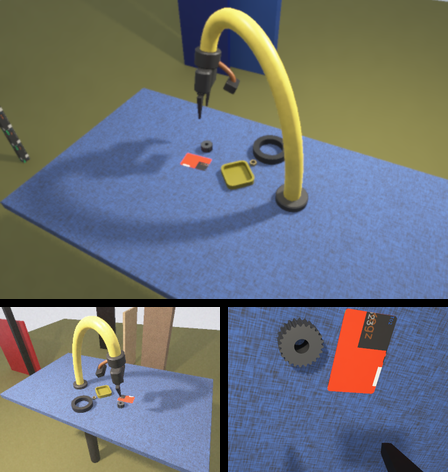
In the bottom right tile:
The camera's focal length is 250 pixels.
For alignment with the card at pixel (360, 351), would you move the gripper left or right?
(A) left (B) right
B
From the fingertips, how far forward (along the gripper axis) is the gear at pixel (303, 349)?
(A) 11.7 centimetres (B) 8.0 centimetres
A
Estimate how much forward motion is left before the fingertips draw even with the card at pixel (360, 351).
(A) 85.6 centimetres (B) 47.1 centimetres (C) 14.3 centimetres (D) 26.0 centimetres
C
